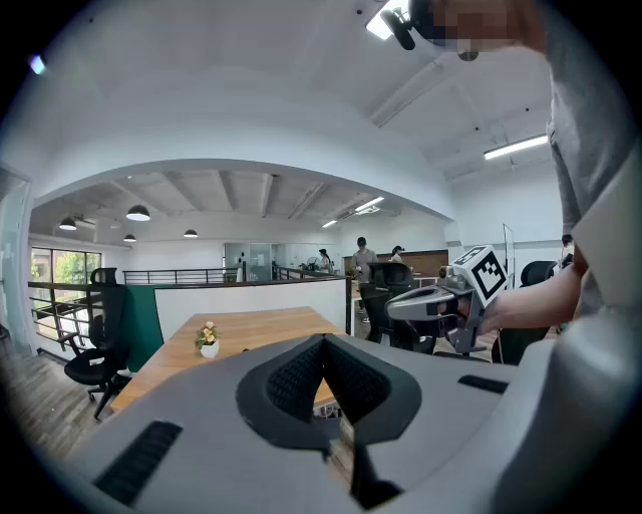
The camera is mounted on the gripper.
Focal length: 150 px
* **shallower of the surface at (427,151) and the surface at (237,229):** surface at (427,151)
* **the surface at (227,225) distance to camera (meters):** 5.66
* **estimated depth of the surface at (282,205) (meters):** 5.97
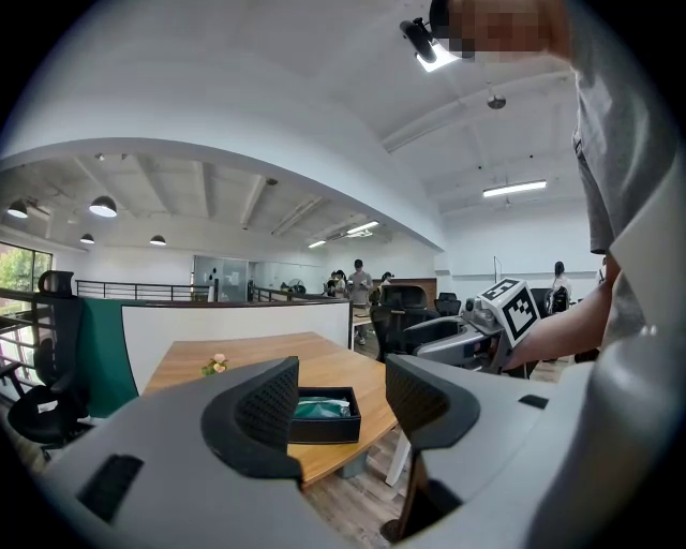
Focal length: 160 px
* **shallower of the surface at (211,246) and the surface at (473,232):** surface at (473,232)
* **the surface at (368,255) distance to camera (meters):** 5.58
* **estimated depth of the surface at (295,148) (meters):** 1.33
